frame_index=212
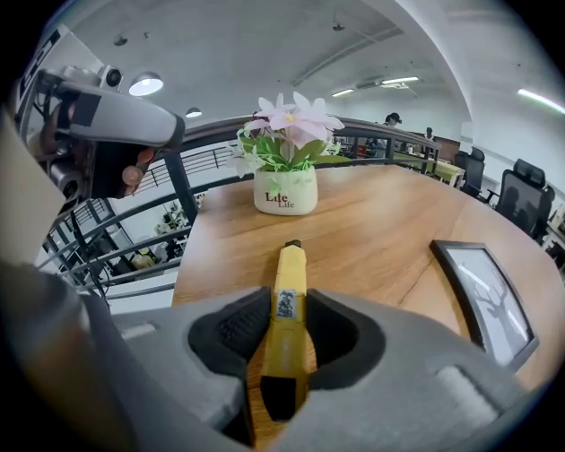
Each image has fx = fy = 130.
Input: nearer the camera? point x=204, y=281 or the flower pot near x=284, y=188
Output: point x=204, y=281
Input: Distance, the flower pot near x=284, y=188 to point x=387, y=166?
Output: 29.8 inches
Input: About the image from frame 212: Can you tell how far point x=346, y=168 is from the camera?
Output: 21.6 inches
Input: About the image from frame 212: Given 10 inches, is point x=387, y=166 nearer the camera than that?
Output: no
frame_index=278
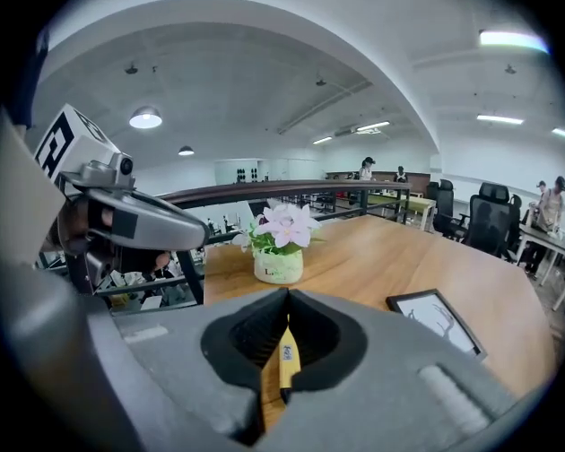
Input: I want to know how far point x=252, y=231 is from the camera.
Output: 10.4 inches
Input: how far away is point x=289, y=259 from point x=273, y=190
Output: 17.0 inches
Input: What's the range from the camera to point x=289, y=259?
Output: 11.8 inches
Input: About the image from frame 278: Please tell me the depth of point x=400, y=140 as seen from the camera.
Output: 136.8 inches
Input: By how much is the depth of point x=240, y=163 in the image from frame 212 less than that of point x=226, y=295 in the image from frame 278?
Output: 3.2 inches
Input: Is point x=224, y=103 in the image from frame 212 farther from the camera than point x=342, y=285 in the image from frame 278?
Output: yes
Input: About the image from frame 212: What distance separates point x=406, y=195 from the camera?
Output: 11.5 inches
